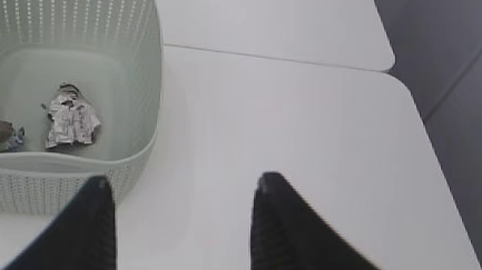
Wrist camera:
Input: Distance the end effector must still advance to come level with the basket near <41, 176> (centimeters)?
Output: about 20.4 centimetres
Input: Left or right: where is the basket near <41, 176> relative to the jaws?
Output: left
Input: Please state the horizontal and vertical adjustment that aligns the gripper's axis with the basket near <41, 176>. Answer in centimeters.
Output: left 8.9 centimetres; down 13.6 centimetres
